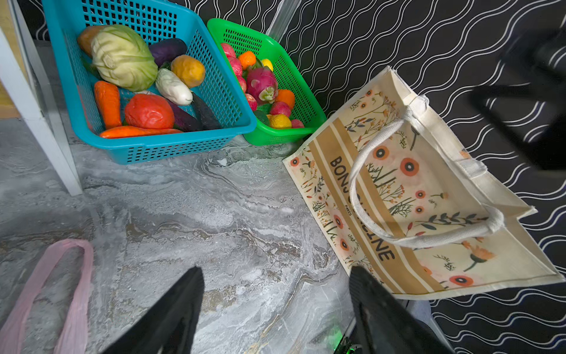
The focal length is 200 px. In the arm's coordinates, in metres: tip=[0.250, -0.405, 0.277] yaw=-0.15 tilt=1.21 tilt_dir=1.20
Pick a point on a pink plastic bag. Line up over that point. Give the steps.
Pink plastic bag: at (71, 343)
Going straight down, the gripper lands at: (178, 320)
Offset right in the picture ≈ -0.099 m
Offset up in the picture ≈ -0.021 m
Picture right, in the arm's axes = (cos(yaw), sin(yaw)) = (cos(-0.15), sin(-0.15)) = (0.989, -0.149)
Picture up, in the arm's axes = (-sin(yaw), cos(yaw)) = (0.149, 0.989)
Move = offset right · picture right + offset up · picture up = -0.099 · (0.989, -0.149) + (-0.021) · (0.149, 0.989) = (-0.101, -0.006) m
Target = tip + move = (0.250, -0.405) + (-0.101, -0.006) = (0.149, -0.411) m
Distance to move = √((-0.101)² + (-0.006)²) = 0.101 m
Lined up to begin with (within 0.02 m)? 0.101 ≥ 0.02, so no
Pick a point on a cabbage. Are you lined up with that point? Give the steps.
Cabbage: at (122, 58)
Going straight down, the gripper lands at: (178, 320)
Offset right in the picture ≈ -0.192 m
Offset up in the picture ≈ 0.310 m
Picture right, in the arm's axes = (cos(yaw), sin(yaw)) = (cos(-0.15), sin(-0.15)) = (0.989, -0.149)
Picture up, in the arm's axes = (-sin(yaw), cos(yaw)) = (0.149, 0.989)
Move = offset right · picture right + offset up · picture up = -0.192 · (0.989, -0.149) + 0.310 · (0.149, 0.989) = (-0.144, 0.335) m
Target = tip + move = (0.250, -0.405) + (-0.144, 0.335) = (0.106, -0.070) m
Distance to move = √((-0.144)² + 0.335²) = 0.365 m
Lined up (within 0.02 m)? 0.365 ≥ 0.02, so no
